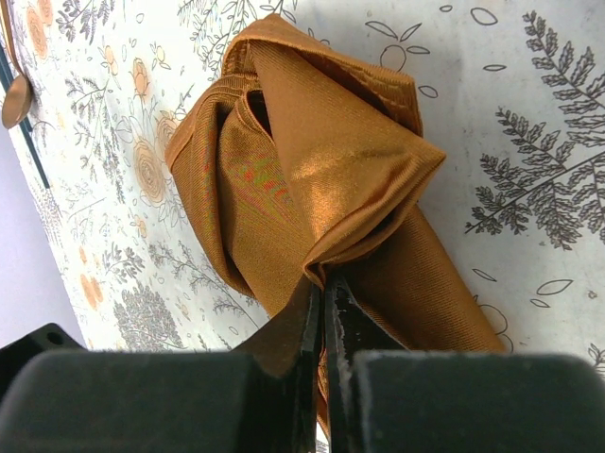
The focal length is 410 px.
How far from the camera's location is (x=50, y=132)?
1.268 feet

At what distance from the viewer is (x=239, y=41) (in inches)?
5.36

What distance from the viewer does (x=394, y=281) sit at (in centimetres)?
12.7

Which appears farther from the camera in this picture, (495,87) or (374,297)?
(374,297)

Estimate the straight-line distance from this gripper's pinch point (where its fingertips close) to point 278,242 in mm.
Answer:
25

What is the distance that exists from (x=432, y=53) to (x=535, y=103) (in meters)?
0.03

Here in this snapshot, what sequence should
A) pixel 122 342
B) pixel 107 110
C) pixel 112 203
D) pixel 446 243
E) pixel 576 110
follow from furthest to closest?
1. pixel 122 342
2. pixel 112 203
3. pixel 107 110
4. pixel 446 243
5. pixel 576 110

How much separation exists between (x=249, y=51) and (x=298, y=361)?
0.360 ft

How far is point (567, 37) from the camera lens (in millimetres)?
83

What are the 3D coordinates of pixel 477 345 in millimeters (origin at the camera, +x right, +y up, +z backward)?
(50, -34, -114)

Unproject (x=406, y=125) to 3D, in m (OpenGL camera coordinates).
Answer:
(0.029, 0.028, -0.113)

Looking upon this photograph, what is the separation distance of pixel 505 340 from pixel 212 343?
19.3cm

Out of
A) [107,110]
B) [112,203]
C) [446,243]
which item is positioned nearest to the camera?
[446,243]

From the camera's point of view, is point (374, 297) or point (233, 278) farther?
point (233, 278)

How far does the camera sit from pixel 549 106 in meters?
0.09

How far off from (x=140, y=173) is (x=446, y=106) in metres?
0.21

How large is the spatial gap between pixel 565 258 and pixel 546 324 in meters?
0.02

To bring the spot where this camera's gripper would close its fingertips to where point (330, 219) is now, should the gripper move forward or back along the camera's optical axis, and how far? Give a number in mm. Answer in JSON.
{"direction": "back", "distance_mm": 30}

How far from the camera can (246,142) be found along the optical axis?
15.3 cm

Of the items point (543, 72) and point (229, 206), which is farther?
point (229, 206)

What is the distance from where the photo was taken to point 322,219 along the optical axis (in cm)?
12.0

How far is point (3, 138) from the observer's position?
55.1 cm

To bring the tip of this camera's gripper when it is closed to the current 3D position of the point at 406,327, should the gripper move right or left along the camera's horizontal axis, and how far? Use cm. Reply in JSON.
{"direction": "right", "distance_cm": 2.5}

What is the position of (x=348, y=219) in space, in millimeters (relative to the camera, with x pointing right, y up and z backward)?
(13, 2, -114)

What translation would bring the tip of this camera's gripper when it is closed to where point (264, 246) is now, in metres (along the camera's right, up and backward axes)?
(-0.023, 0.012, -0.016)

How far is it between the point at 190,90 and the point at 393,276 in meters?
0.13

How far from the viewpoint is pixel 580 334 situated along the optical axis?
97 mm
